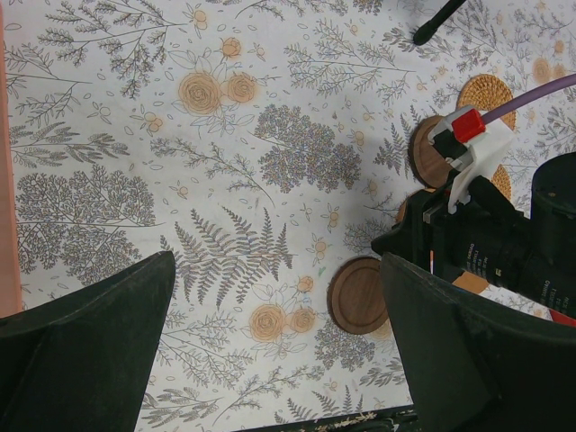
- is the claw on the left of the dark brown coaster at pixel (430, 168)? Answer yes or no.
= Yes.
- Tell me: left or right, which way does the wood coaster at pixel (356, 305) have to move in this photo to be in line with the gripper?
= left
